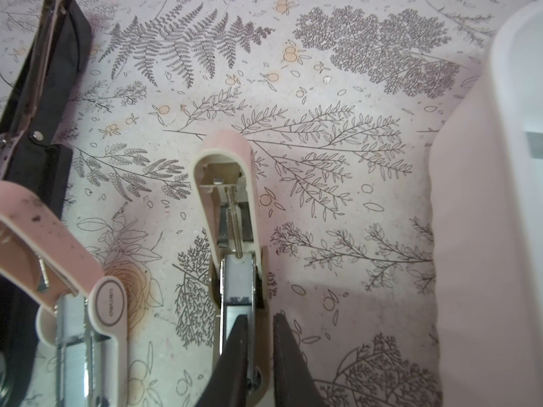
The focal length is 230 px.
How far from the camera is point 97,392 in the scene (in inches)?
3.93

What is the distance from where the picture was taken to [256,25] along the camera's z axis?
7.86 inches

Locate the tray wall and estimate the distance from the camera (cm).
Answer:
(467, 247), 9.2 cm

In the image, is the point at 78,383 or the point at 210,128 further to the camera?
the point at 210,128

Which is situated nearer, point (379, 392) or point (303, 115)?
point (379, 392)

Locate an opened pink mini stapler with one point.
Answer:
[231, 211]

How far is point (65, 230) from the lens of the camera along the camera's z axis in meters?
0.098

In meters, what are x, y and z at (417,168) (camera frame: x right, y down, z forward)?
(0.090, -0.021, 0.146)

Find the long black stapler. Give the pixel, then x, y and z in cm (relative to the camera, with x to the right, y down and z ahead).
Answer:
(40, 116), at (-15.8, -5.6, 14.6)

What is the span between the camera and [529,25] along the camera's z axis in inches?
3.77

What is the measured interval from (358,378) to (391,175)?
0.105 m

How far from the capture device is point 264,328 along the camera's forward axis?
10.6 cm

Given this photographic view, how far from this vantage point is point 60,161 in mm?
153

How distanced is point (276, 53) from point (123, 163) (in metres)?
0.144

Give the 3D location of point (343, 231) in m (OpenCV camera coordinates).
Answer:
(0.041, 0.015, 0.134)

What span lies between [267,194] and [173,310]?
0.269 feet

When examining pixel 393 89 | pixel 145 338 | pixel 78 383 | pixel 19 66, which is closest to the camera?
pixel 78 383

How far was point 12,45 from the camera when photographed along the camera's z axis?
210 millimetres

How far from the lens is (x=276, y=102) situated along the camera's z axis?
169 millimetres

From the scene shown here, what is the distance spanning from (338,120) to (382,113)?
0.030 meters
